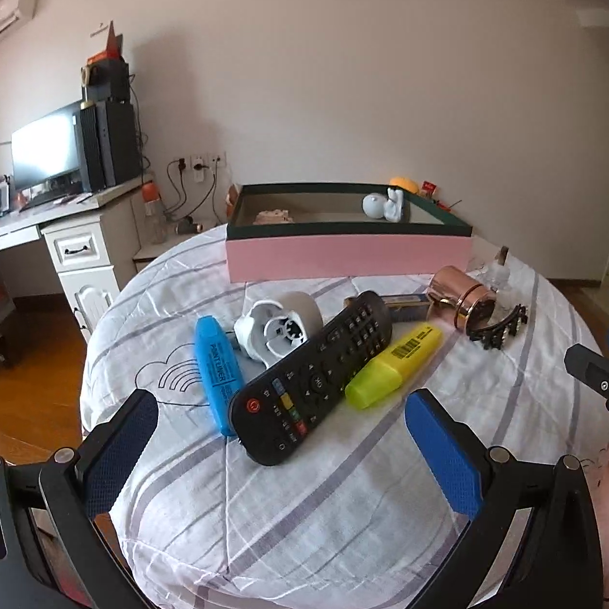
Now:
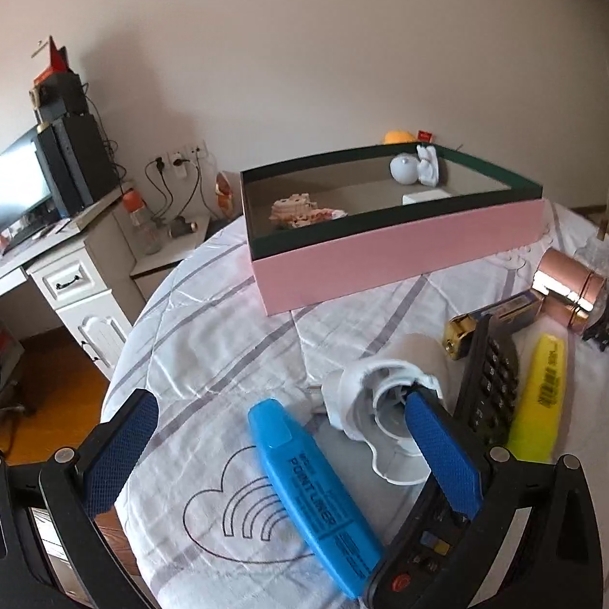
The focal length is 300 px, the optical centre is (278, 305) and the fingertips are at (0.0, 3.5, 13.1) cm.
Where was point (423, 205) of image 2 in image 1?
[363, 224]
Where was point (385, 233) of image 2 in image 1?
[327, 240]
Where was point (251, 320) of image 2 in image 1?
[218, 283]
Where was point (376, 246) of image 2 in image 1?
[318, 248]
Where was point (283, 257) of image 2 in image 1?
[248, 242]
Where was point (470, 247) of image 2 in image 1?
[398, 264]
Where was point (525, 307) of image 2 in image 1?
[414, 303]
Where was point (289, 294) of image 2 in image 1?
[247, 270]
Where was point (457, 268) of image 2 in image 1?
[380, 277]
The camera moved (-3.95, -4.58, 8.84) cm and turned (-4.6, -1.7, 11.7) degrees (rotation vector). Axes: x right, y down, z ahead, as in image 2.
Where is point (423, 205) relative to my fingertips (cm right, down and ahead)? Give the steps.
In image 1: (363, 224)
Lens distortion: too large to triangulate
Estimated depth: about 18.3 cm
Right of the camera: about 10.1 cm
Down from the camera: about -6.9 cm
From the fingertips = (right, down, depth) - fingertips = (10.1, -6.9, 18.3) - (0.0, 3.5, 13.1) = (10.1, -10.4, 5.2) cm
Between the fingers? no
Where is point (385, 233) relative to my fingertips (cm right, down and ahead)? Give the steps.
In image 1: (327, 240)
Lens distortion: too large to triangulate
Estimated depth: about 19.0 cm
Right of the camera: about 7.3 cm
Down from the camera: about -4.8 cm
From the fingertips = (right, down, depth) - fingertips = (7.3, -4.8, 19.0) - (0.0, 3.5, 13.1) = (7.3, -8.3, 5.9) cm
Between the fingers? no
